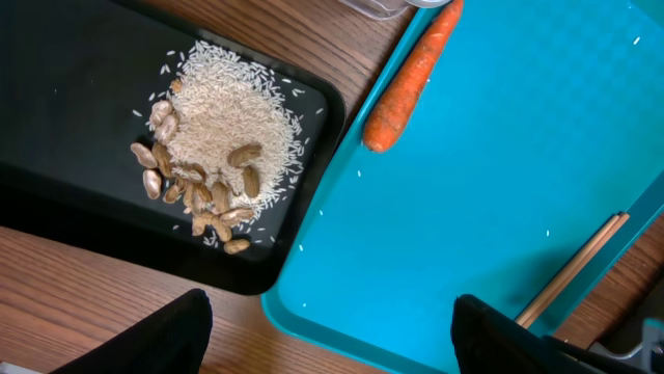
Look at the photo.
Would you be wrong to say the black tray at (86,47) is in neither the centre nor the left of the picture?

yes

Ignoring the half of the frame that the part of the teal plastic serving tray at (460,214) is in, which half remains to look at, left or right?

left

